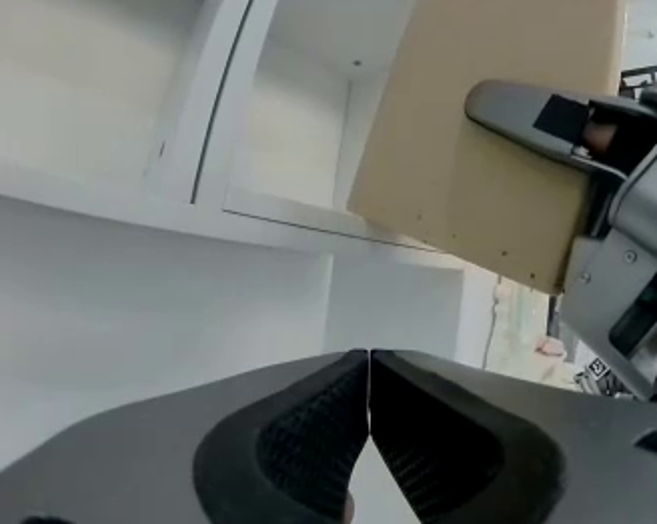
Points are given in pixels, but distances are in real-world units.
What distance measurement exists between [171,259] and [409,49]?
1.146ft

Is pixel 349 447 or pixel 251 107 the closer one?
pixel 349 447

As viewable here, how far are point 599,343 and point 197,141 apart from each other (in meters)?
0.219

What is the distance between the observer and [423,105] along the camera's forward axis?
0.182 metres

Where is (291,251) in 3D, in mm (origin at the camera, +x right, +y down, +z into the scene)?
(-57, -16, 464)

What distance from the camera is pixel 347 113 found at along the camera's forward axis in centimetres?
48.7

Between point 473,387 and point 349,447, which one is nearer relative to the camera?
point 473,387

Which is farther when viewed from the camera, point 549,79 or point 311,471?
point 549,79

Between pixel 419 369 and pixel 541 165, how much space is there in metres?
0.124

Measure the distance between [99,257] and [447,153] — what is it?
374 mm

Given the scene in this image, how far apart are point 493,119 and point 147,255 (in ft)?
1.245

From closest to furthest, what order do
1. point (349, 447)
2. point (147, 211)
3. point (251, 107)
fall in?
point (349, 447) → point (147, 211) → point (251, 107)

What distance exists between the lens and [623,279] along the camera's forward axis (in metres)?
0.094

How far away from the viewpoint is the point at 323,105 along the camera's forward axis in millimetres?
461

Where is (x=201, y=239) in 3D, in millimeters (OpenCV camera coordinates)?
(-164, -26, 382)

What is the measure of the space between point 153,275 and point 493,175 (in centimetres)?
37.4

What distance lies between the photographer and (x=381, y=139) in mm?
209

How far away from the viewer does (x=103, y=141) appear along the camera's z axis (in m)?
0.299

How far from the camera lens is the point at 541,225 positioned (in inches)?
5.28

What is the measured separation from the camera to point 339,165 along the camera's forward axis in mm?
492

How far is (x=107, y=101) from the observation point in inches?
11.46

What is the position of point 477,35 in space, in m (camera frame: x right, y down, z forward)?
(0.097, -0.147, 0.148)

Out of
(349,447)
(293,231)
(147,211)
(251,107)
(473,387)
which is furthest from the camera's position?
(251,107)
